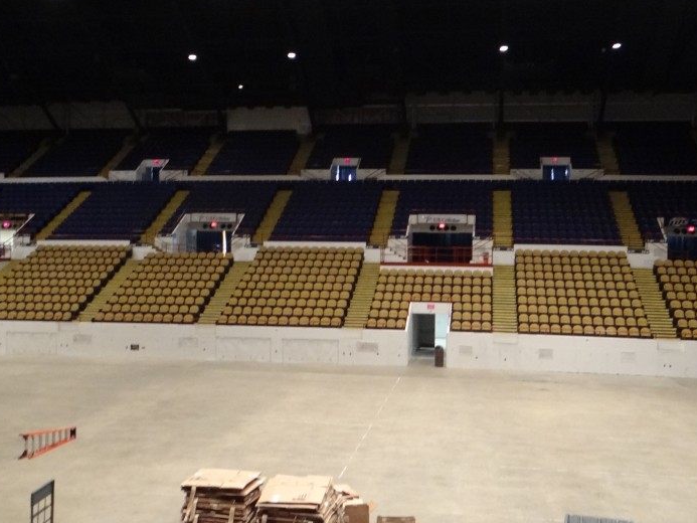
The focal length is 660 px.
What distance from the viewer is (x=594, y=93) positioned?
3232 cm

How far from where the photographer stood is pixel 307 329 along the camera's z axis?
2095 cm

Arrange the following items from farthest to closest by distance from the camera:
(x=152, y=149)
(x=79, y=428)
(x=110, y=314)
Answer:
(x=152, y=149) → (x=110, y=314) → (x=79, y=428)

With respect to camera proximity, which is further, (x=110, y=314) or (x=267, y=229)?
(x=267, y=229)

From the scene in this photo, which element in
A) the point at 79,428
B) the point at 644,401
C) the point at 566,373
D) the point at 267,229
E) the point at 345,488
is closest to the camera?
the point at 345,488

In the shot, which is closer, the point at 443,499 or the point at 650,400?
the point at 443,499

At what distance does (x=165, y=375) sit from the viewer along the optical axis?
18.6 meters

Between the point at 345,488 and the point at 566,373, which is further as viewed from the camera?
the point at 566,373

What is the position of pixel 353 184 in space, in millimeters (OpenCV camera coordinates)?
(238, -3553, 30220)

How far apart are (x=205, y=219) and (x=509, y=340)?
15542 millimetres

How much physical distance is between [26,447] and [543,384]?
488 inches

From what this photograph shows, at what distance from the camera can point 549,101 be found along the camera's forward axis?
3291cm

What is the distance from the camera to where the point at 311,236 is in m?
26.6

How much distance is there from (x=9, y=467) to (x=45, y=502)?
2.37 m

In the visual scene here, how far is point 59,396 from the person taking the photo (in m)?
16.0

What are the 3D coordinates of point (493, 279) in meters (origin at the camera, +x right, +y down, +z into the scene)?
(5.12, 0.62, 23.14)

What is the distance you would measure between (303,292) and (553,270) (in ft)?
28.8

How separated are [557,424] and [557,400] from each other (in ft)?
7.48

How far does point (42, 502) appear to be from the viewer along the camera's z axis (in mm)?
8969

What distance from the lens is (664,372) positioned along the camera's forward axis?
61.9 ft

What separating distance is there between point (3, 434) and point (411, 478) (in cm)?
798

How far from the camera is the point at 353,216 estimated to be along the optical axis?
2756 centimetres

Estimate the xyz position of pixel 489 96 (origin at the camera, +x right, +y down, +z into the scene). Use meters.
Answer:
(7.23, -8.49, 33.44)
